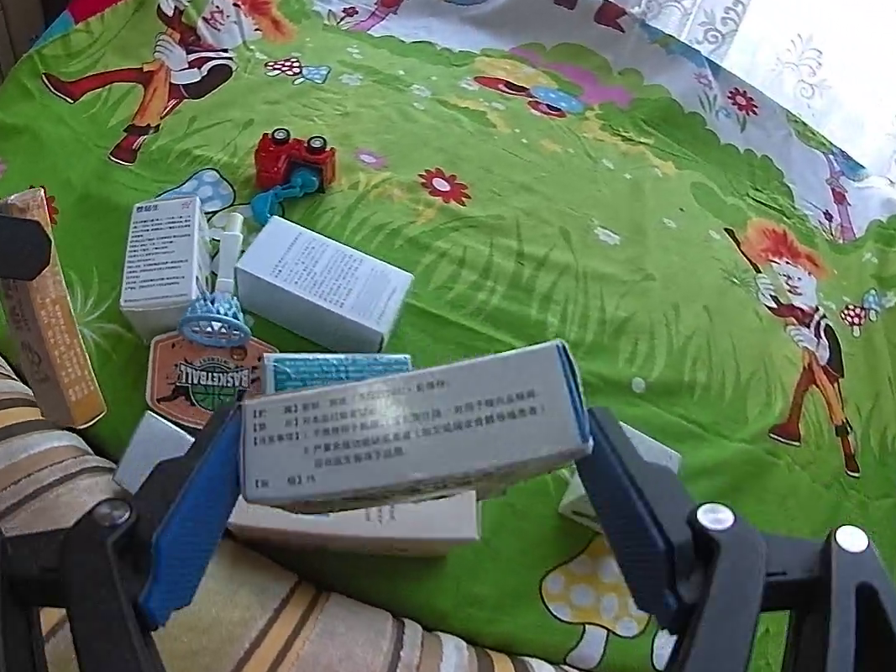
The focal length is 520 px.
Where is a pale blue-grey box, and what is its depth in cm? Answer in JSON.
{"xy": [324, 283], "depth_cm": 25.1}
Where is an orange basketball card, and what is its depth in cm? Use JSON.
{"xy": [205, 380], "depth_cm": 23.0}
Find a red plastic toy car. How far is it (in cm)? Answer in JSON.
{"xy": [293, 160], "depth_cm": 31.7}
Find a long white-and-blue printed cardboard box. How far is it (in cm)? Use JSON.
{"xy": [412, 433], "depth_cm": 9.9}
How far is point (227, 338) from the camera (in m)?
0.23
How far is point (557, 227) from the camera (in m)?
0.36
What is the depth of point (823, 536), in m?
0.23
